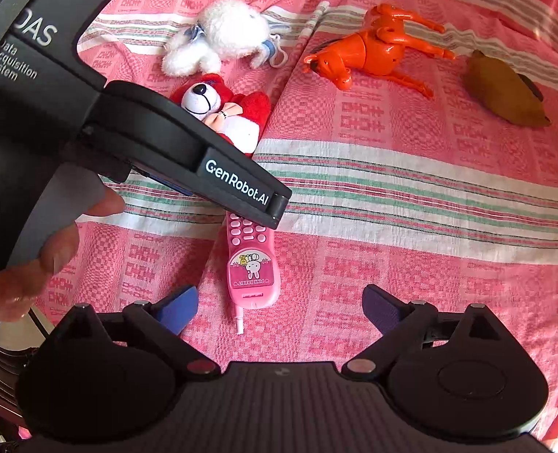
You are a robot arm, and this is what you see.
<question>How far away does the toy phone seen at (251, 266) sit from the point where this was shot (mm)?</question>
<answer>179 mm</answer>
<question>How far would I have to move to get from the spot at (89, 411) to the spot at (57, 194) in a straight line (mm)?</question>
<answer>81 mm</answer>
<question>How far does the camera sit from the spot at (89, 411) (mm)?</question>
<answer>32 mm</answer>
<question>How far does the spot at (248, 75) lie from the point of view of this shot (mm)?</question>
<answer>274 mm</answer>
